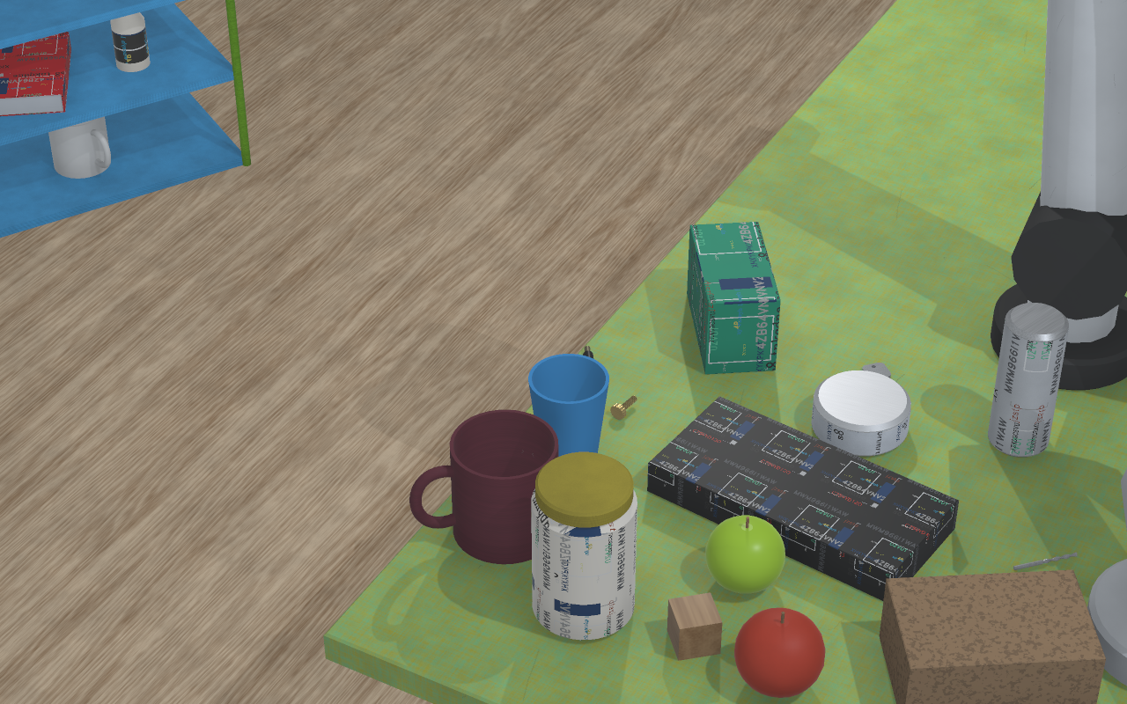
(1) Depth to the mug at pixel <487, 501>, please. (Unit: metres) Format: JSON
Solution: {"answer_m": 1.79}
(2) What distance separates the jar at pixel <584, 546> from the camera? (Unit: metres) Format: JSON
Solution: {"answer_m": 1.69}
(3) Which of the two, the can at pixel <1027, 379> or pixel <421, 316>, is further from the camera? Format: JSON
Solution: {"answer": "pixel <421, 316>"}
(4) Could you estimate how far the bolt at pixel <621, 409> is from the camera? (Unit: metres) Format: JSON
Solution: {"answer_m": 1.96}
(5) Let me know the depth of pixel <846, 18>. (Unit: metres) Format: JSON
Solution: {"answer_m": 3.88}
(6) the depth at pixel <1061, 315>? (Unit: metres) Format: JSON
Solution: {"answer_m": 1.87}
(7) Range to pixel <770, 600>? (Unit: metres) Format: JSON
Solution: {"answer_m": 1.79}
